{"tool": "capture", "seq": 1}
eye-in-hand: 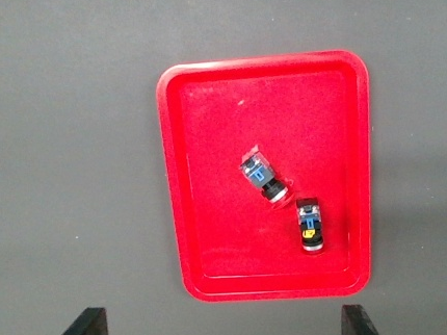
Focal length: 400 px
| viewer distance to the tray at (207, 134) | 22 in |
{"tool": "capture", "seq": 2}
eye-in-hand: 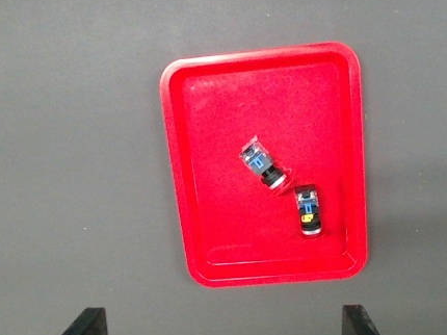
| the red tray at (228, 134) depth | 23 in |
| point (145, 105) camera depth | 23 in |
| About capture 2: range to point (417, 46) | 21 in |
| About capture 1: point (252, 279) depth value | 23 in |
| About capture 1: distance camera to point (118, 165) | 23 in |
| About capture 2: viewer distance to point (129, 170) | 24 in |
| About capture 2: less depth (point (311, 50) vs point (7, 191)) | Point (311, 50) |
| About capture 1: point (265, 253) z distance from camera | 23 in |
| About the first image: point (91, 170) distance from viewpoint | 23 in |
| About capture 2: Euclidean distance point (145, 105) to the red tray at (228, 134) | 5 in |
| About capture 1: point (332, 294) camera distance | 22 in |
